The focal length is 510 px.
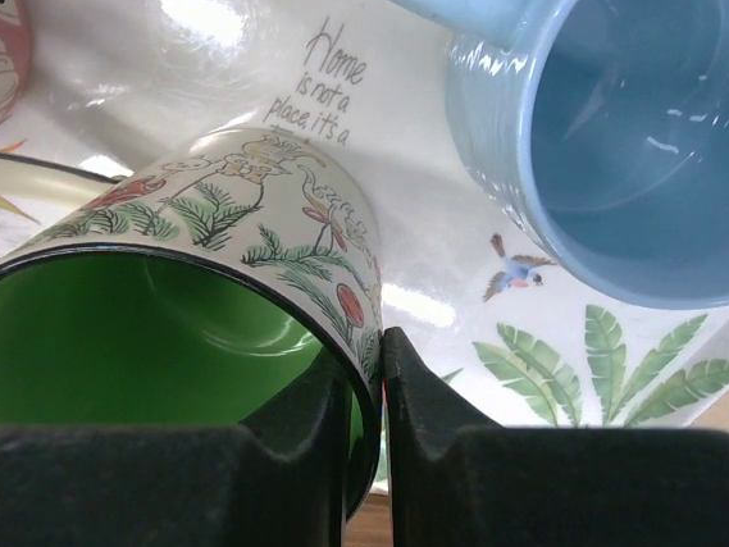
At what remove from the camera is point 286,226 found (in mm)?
121

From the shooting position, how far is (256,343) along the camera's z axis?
7.54 inches

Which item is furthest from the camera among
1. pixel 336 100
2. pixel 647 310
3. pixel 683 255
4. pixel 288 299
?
pixel 647 310

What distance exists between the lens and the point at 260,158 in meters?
0.154

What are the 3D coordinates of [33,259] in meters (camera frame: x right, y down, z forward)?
(-0.062, -0.003, 0.095)

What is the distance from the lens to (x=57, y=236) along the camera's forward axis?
102 millimetres

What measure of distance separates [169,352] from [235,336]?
0.025m

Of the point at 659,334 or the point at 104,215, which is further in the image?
the point at 659,334

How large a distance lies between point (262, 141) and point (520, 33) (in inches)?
3.80

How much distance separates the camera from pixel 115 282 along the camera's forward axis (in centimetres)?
16.2

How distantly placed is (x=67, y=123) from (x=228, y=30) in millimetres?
76

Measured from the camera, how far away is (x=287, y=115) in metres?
0.190

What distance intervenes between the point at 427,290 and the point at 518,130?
12.2cm

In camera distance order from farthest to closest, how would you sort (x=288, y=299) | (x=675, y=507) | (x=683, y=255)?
(x=683, y=255)
(x=288, y=299)
(x=675, y=507)

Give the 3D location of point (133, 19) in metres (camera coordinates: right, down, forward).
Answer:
(-0.082, -0.090, 0.179)

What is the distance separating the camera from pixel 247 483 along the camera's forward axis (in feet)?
0.138

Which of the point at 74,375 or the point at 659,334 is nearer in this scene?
the point at 74,375

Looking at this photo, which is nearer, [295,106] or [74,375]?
[74,375]

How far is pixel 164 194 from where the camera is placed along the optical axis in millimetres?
119

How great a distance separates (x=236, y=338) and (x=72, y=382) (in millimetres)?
59

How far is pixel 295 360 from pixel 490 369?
9.9cm

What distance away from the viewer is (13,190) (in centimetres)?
15.6

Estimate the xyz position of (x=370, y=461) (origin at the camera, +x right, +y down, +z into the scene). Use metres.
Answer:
(0.002, 0.045, 0.119)
